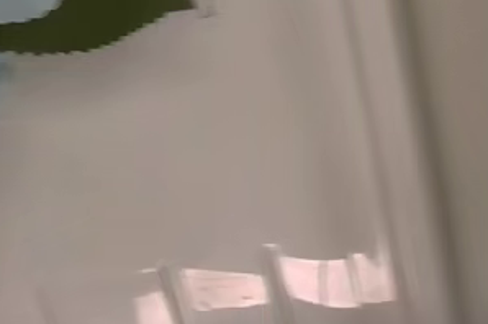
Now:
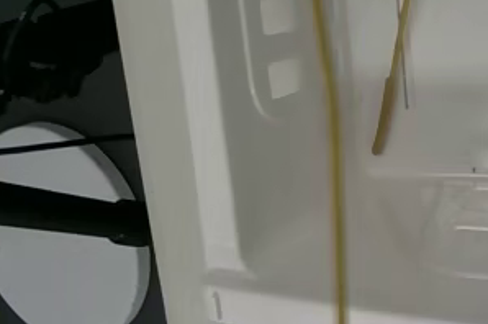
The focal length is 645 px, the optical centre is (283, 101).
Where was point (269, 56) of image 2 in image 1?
out of view
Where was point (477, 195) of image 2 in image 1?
out of view
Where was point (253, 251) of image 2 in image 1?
out of view
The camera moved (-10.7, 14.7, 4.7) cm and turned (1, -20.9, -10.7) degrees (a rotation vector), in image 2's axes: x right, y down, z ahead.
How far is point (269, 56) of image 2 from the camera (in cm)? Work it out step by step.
Match in image 1: out of view, so can't triangulate
Depth by eye ≈ 25.2 cm
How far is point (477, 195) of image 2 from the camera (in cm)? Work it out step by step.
Match in image 1: out of view, so can't triangulate
Depth by eye ≈ 27.3 cm
